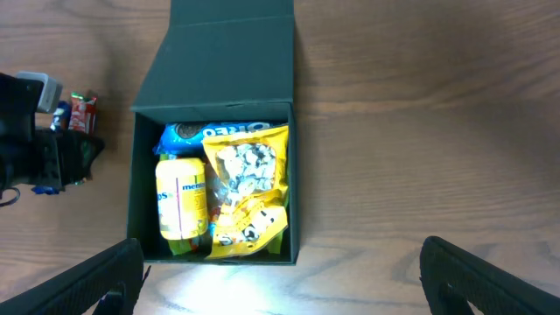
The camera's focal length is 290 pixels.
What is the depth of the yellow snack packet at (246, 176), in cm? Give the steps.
Actual size ≈ 14.3 cm
Edges: (245, 133), (250, 253)
Apparent size = sqrt((250 - 245)^2 + (253 - 133)^2) = 120 px
Distance from the camera = focal length * actual size / apparent size = 290 * 14.3 / 120 = 34.6 cm
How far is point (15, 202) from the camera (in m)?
0.439
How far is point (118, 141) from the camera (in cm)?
43.3
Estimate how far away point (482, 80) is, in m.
0.383
